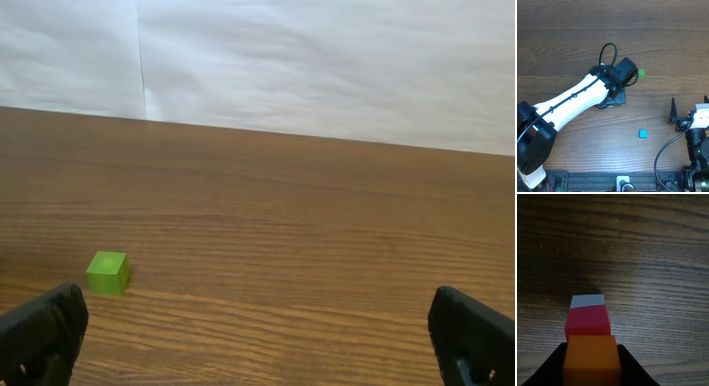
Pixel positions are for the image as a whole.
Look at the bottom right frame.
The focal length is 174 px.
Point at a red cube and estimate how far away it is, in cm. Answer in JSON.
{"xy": [587, 322], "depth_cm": 10.3}
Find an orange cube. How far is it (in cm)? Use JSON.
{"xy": [591, 364], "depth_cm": 7.8}
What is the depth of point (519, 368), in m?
0.17
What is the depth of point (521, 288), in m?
0.14
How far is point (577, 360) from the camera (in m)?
0.08
